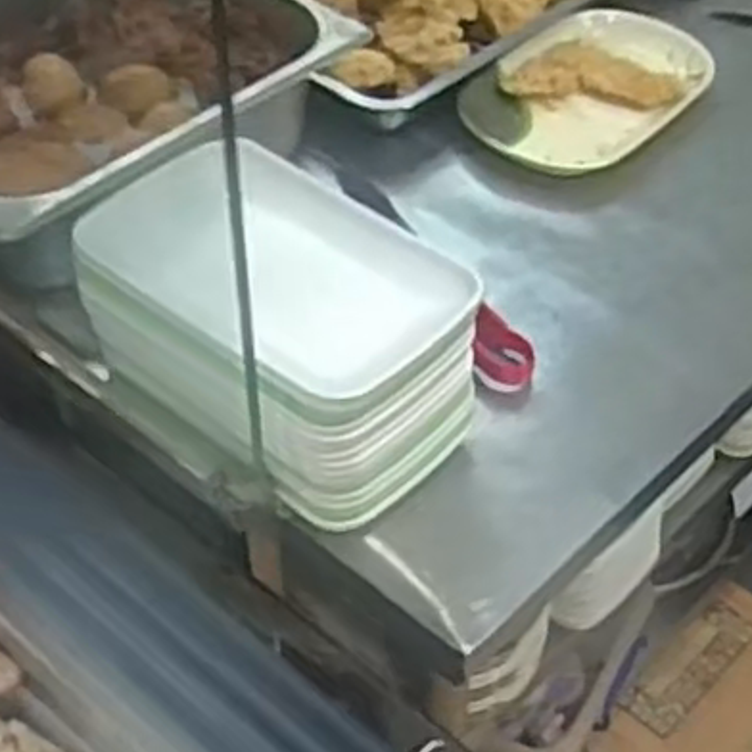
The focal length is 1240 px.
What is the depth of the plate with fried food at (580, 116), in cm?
99.2
